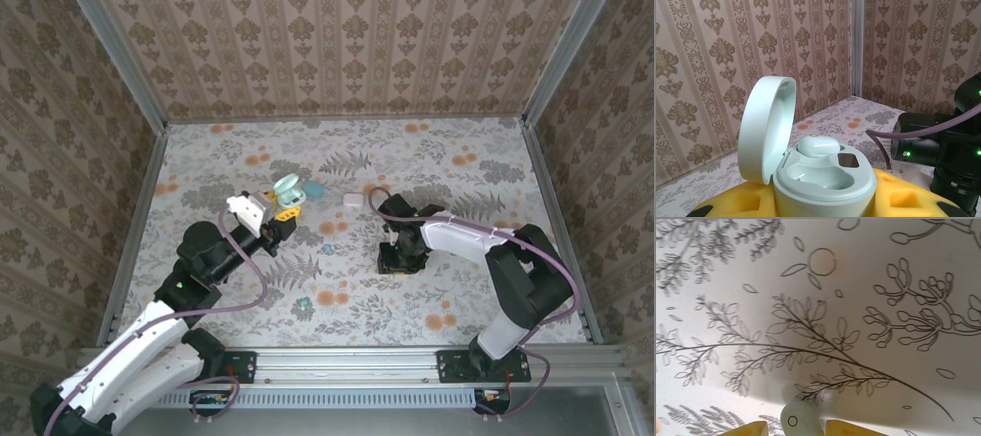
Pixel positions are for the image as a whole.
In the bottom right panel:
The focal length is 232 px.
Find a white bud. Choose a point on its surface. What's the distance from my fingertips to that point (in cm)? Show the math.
Where the fingertips would meet: pixel (797, 430), depth ≈ 9.3 cm
White bud: pixel (802, 426), depth ≈ 9.5 cm
Ahead = object depth - fingertip depth = 9.5 - 9.3 = 0.2 cm
Right of the fingertips ≈ 0.2 cm
Down from the fingertips ≈ -0.1 cm
Distance = sqrt(ahead^2 + right^2 + down^2) = sqrt(0.2^2 + 0.2^2 + (-0.1)^2) = 0.3 cm
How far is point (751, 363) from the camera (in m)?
0.099
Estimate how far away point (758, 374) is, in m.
0.100
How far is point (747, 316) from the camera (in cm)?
9.0
